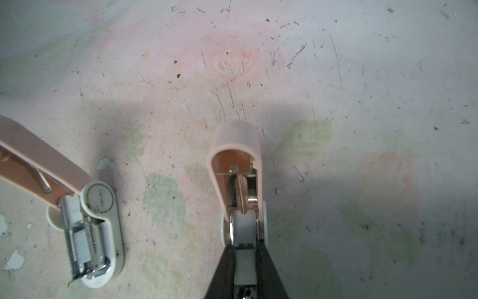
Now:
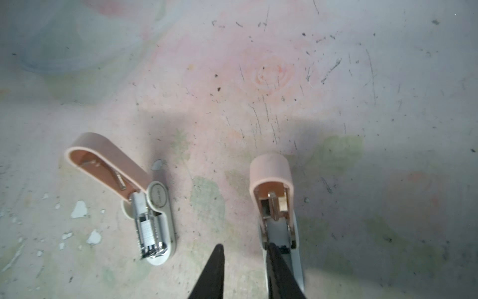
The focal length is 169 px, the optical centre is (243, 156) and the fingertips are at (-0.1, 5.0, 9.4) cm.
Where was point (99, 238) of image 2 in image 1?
[21, 262]
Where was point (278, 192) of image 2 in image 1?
[243, 166]
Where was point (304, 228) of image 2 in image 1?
[276, 223]
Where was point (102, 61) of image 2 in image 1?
[40, 47]
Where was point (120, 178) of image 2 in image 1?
[43, 177]
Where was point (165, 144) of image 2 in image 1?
[114, 138]
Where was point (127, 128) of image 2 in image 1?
[67, 123]
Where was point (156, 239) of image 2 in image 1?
[94, 253]
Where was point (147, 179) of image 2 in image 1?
[85, 179]
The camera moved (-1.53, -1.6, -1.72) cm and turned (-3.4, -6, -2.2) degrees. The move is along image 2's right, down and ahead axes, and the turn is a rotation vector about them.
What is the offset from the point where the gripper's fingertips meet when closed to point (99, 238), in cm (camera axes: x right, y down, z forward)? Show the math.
Match in image 1: (21, 262)
Lens distortion: small
Without the rotation = (21, 262) rotated by (3.4, 6, 2.2) degrees = (66, 230)
Shift in x = 66 - 99 = -33 px
Pixels from centre = 66 - 243 = -177 px
Depth = (focal length * move right - pixels from centre * move ahead) / shift = (169 * (-1.53) - (-177) * (-1.72)) / (-33) = (-258.57 - 304.44) / (-33) = -563.01 / (-33) = 17.1 cm
Right of the camera ≈ -14.7 cm
Down from the camera ≈ 7.8 cm
Offset = (right, down, depth) - fingertips = (-14.7, 7.8, 17.1) - (-0.1, 5.0, 9.4) = (-14.6, 2.8, 7.7) cm
Between the fingers? no
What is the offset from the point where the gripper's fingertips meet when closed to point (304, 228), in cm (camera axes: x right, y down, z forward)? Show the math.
Match in image 1: (276, 223)
Lens distortion: small
Without the rotation = (276, 223) rotated by (3.4, 6, 2.2) degrees = (291, 215)
Shift in x = 291 - 304 = -13 px
Pixels from centre = 291 - 243 = 48 px
Depth = (focal length * move right - pixels from centre * move ahead) / shift = (169 * (-1.53) - 48 * (-1.72)) / (-13) = (-258.57 - (-82.56)) / (-13) = -176.01 / (-13) = 13.5 cm
Right of the camera ≈ 4.9 cm
Down from the camera ≈ 5.4 cm
Offset = (right, down, depth) - fingertips = (4.9, 5.4, 13.5) - (-0.1, 5.0, 9.4) = (5.0, 0.4, 4.1) cm
Between the fingers? no
